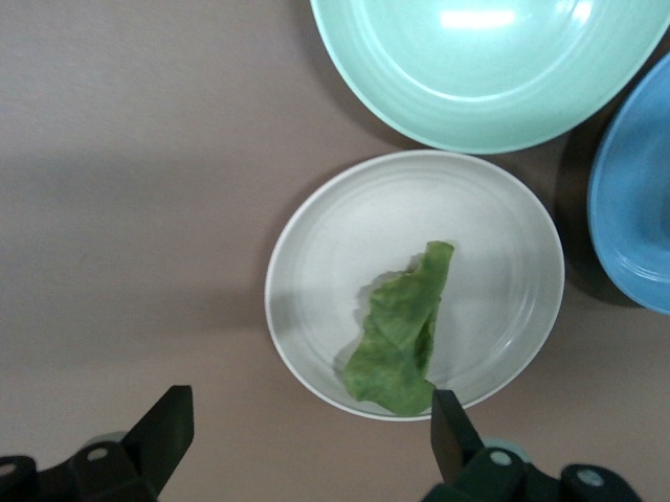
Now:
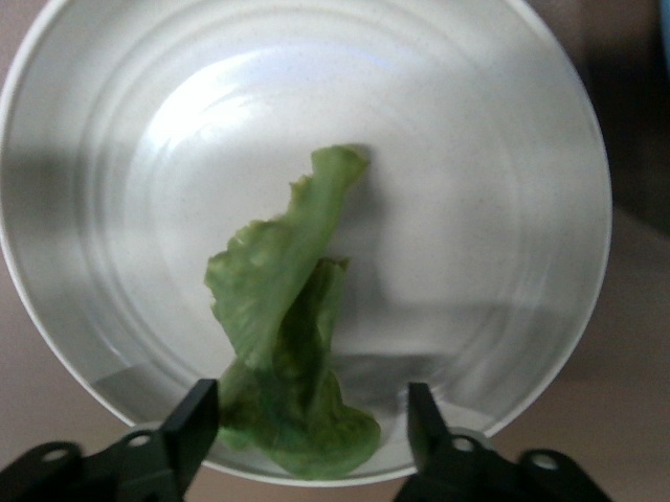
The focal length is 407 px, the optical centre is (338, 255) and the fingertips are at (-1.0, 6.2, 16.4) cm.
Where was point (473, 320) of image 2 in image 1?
[487, 335]
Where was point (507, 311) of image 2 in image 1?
[505, 332]
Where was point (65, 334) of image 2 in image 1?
[276, 316]
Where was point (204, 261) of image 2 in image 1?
[354, 290]
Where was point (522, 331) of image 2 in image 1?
[511, 343]
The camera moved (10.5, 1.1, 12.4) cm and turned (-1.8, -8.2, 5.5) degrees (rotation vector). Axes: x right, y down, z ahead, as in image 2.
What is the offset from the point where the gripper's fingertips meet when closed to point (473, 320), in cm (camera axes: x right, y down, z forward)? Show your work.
Match in image 1: (487, 335)
Lens distortion: small
With the camera's turn undone = (487, 335) rotated by (1.8, 8.2, -5.5) degrees = (563, 308)
Parallax in x = 563 − 473 = 90 px
Pixels from centre = 563 − 338 = 225 px
Depth = (focal length × move right − pixels from centre × move ahead) ÷ parallax = (407 × 10.5 − 225 × 12.4) ÷ 90 = (4273.5 − 2790) ÷ 90 = 1483.5 ÷ 90 = 16.5 cm
Right of the camera = (x − centre x) × depth ÷ focal length = (473 − 338) × 16.5 ÷ 407 = 5.5 cm
Down from the camera = (y − centre y) × depth ÷ focal length = (320 − 255) × 16.5 ÷ 407 = 2.6 cm
Offset = (right, down, depth) − fingertips = (5.5, 2.6, 16.5) − (-1.0, 6.2, 16.4) = (6.5, -3.6, 0.1) cm
Between the fingers? no
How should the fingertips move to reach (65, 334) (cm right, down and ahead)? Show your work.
Match in image 1: (276, 316)
Lens distortion: small
With the camera's turn undone = (276, 316) rotated by (1.8, 8.2, -5.5) degrees = (340, 305)
Parallax in x = 340 − 65 = 275 px
Pixels from centre = 340 − 338 = 2 px
Depth = (focal length × move right − pixels from centre × move ahead) ÷ parallax = (407 × 10.5 − 2 × 12.4) ÷ 275 = (4273.5 − 24.8) ÷ 275 = 4248.7 ÷ 275 = 15.4 cm
Right of the camera = (x − centre x) × depth ÷ focal length = (65 − 338) × 15.4 ÷ 407 = -10.3 cm
Down from the camera = (y − centre y) × depth ÷ focal length = (334 − 255) × 15.4 ÷ 407 = 3.0 cm
Offset = (right, down, depth) − fingertips = (-10.3, 3.0, 15.4) − (-1.0, 6.2, 16.4) = (-9.3, -3.2, -1.0) cm
Between the fingers? no
